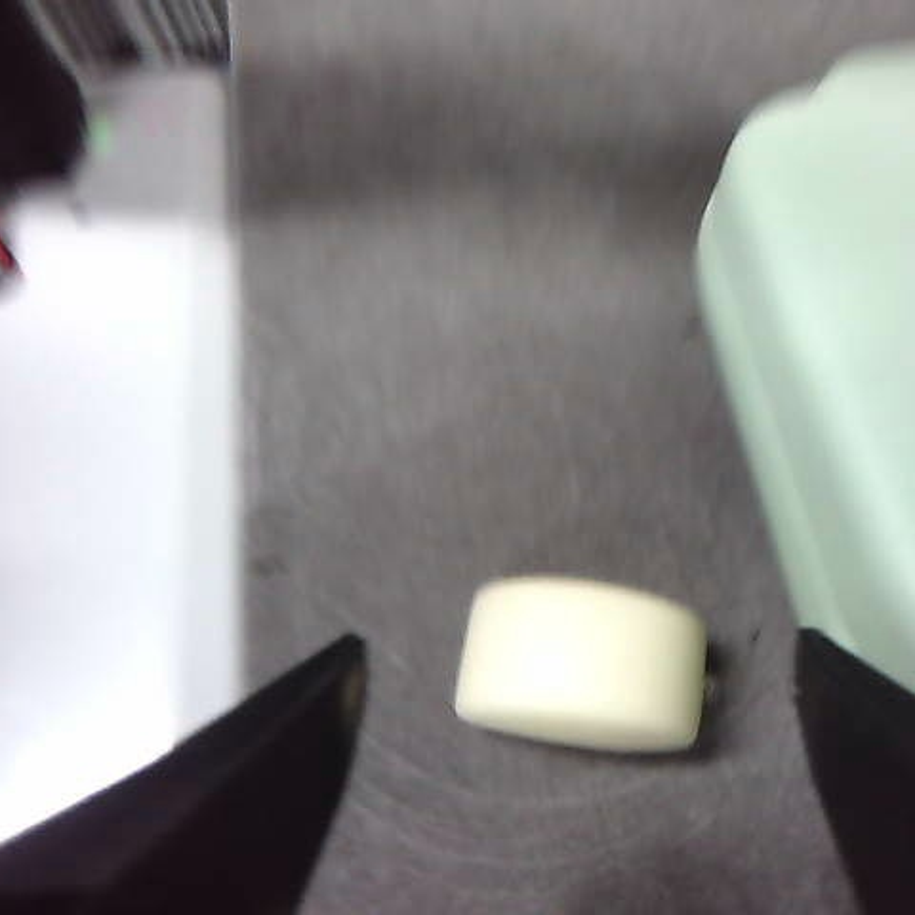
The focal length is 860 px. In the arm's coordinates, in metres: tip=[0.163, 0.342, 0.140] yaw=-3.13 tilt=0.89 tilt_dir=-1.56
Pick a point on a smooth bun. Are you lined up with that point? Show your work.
Smooth bun: pixel (582, 666)
Where the gripper would land if lowered straight down: (578, 790)
Offset right in the picture ≈ 0.000 m
Offset up in the picture ≈ 0.023 m
Picture right, in the arm's axes = (cos(yaw), sin(yaw)) = (cos(-3.13), sin(-3.13)) = (-1.000, -0.012)
Picture up, in the arm's axes = (-sin(yaw), cos(yaw)) = (0.012, -1.000)
Move = offset right * picture right + offset up * picture up = 0.000 * (-1.000, -0.012) + 0.023 * (0.012, -1.000) = (0.000, -0.023) m
New position = tip + move = (0.163, 0.342) + (0.000, -0.023) = (0.163, 0.319) m
Distance to move = sqrt(0.000^2 + (-0.023)^2) = 0.023 m
Lined up (within 0.02 m)? 0.023 >= 0.02, so no
